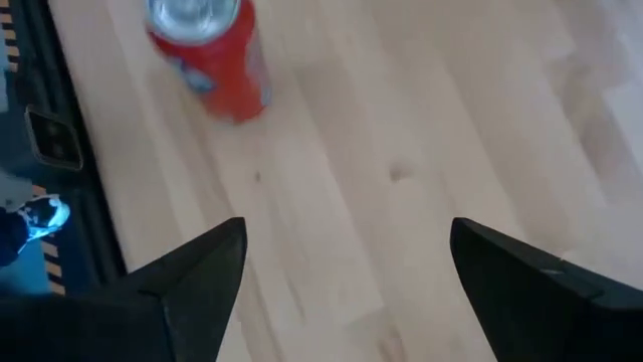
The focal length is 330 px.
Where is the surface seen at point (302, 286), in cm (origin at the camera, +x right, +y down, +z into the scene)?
(-1.4, 8.9, 27.6)

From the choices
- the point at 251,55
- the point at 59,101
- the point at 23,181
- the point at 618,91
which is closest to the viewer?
the point at 251,55

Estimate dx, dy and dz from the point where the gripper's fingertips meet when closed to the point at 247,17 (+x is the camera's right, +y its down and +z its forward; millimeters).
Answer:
(-51, -110, 72)

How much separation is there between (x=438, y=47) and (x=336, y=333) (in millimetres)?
282

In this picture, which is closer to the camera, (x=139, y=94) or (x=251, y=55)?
(x=251, y=55)

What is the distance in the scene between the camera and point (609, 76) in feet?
1.060

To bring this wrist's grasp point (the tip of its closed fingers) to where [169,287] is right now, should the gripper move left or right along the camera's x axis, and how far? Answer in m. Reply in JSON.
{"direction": "left", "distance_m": 0.039}

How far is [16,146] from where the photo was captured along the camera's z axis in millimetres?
220

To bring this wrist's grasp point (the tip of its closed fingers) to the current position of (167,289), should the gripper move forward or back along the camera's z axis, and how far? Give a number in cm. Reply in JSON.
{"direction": "back", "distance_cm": 4.8}

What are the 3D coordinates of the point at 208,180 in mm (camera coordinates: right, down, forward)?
(-98, -1, 286)

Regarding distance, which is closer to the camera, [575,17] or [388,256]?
[388,256]

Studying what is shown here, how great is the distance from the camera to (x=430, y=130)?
304mm

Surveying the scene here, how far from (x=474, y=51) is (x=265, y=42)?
0.205 m

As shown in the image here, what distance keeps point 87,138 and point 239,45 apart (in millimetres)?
194

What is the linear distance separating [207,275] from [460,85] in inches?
12.20

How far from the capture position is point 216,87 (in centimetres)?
21.9

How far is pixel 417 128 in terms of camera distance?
0.303 metres

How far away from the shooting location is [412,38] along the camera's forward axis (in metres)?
0.318

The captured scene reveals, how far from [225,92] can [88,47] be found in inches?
7.02

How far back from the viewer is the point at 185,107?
0.296 metres

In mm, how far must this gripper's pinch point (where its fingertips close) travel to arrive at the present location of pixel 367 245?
182

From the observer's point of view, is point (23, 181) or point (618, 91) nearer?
point (23, 181)

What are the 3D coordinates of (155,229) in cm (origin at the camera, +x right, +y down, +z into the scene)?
(-14.1, 4.1, 27.7)

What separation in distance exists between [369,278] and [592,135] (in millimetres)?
258

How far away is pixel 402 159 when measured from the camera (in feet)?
0.977

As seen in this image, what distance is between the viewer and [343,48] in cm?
31.2

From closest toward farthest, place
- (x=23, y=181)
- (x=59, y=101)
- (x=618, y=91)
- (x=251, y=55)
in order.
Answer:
(x=251, y=55) < (x=23, y=181) < (x=59, y=101) < (x=618, y=91)
